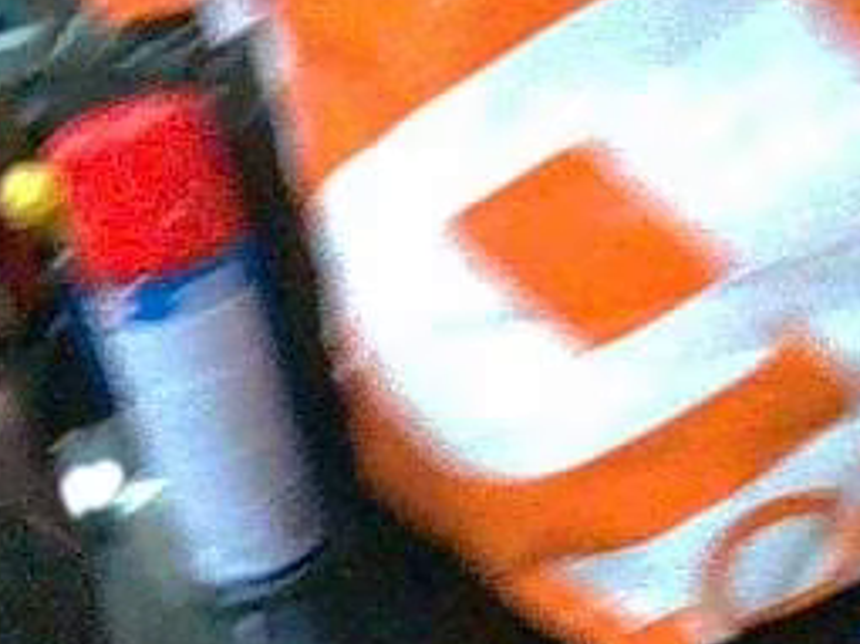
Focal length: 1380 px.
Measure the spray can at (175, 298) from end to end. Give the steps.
Actual size ~ 20.4 cm
Endpoints: (123, 101), (253, 590)
Size in the image = sqrt((253 - 123)**2 + (590 - 101)**2) = 506 px
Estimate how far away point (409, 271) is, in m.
0.431
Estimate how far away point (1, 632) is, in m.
0.089
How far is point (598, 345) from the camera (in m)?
0.421
